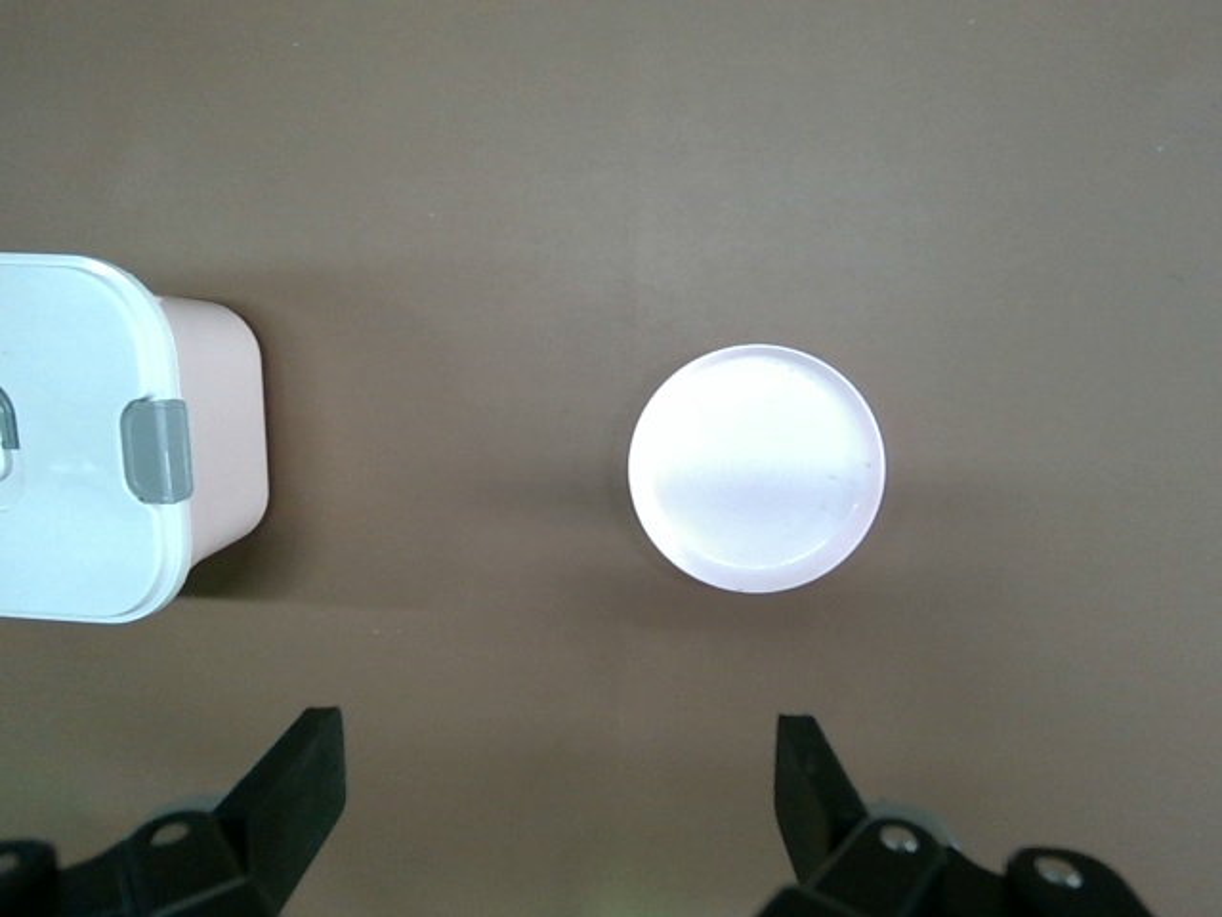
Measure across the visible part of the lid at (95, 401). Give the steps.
Real size ~ 23.3 cm
Edge pixels: (95, 260), (95, 619)
Size in pixels = 619 - 260 = 359 px
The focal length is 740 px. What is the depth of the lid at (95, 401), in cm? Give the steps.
Depth = focal length * real size / size in pixels = 740 * 23.3 / 359 = 48.0 cm
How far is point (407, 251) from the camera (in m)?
0.572
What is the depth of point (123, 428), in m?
0.459
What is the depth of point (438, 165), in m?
0.558
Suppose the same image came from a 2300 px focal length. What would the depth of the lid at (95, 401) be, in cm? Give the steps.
Depth = focal length * real size / size in pixels = 2300 * 23.3 / 359 = 149.3 cm
